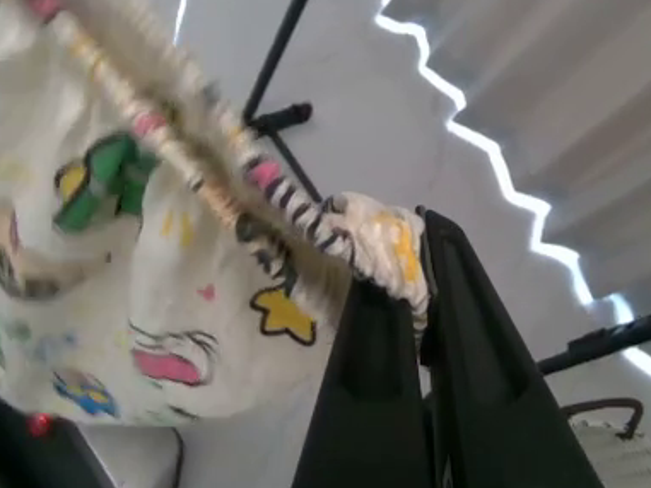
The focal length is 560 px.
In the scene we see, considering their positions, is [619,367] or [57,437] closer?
[57,437]

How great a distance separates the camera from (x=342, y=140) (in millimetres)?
1362

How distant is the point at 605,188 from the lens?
126.4 centimetres

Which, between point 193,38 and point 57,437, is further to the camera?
point 193,38

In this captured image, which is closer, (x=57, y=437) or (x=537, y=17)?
(x=57, y=437)

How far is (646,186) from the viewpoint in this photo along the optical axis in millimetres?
1168

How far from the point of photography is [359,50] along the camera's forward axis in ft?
4.903

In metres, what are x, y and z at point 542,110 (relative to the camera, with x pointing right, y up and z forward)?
(0.543, 0.336, 1.333)

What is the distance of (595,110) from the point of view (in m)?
1.210

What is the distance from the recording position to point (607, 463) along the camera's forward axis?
0.835 meters

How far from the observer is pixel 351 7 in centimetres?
153.8

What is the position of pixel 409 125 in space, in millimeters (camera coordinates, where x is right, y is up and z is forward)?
(227, 319, 1462)

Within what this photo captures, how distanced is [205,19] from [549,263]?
3.536ft

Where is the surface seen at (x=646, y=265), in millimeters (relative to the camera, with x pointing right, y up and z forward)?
(770, -51, 1259)

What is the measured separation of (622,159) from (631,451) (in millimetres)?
682

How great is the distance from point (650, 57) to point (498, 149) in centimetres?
50.7

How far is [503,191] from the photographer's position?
1.490 meters

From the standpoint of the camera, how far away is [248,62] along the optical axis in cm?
134.4

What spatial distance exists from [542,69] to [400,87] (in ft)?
1.261

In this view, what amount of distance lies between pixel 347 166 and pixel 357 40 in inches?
16.15

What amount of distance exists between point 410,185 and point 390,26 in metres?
0.503
